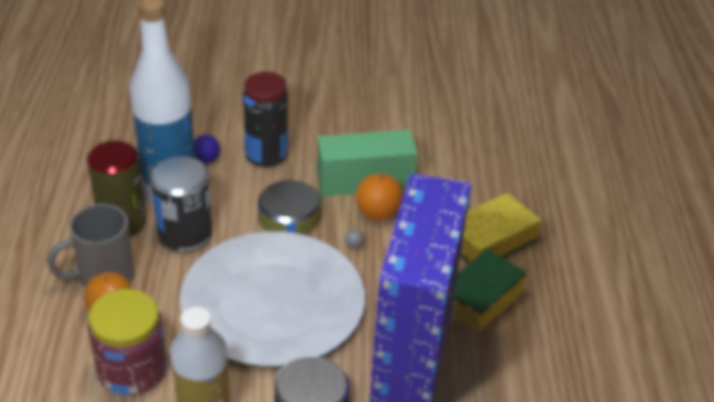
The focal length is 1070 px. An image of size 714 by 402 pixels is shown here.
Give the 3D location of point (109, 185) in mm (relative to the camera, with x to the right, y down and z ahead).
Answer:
(-312, -22, 1340)

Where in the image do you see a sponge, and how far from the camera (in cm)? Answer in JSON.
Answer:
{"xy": [498, 228], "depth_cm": 139.5}

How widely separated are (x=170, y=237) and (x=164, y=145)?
0.12 m

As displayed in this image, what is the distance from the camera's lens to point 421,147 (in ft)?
5.16

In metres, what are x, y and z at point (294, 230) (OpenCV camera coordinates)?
(-0.082, 0.038, 1.409)

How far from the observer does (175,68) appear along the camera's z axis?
4.374 feet

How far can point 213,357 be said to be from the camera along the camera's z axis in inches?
43.61

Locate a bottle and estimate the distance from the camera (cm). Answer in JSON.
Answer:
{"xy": [200, 374], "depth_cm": 110.9}

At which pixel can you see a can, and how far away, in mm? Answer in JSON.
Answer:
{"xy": [310, 393], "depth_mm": 1186}

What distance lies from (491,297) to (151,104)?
18.84 inches

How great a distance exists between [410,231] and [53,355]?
463mm

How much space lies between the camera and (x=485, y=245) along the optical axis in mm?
1371

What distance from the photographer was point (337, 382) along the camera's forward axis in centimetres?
119.9

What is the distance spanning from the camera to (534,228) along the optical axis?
55.54 inches

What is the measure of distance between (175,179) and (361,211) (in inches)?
10.12

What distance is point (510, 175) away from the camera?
1.53 meters

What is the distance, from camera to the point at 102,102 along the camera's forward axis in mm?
1633
